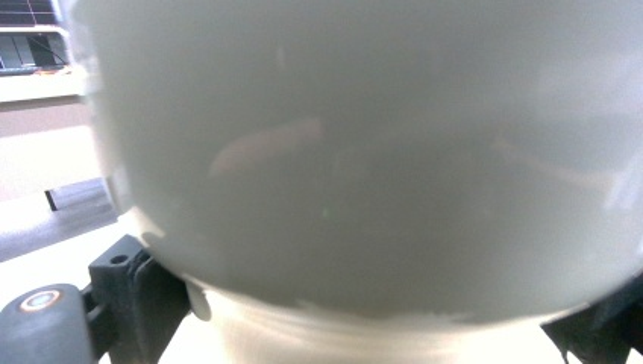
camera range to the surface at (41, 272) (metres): 0.35
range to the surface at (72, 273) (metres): 0.35
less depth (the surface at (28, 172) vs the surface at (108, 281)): surface at (108, 281)
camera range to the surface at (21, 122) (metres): 1.22
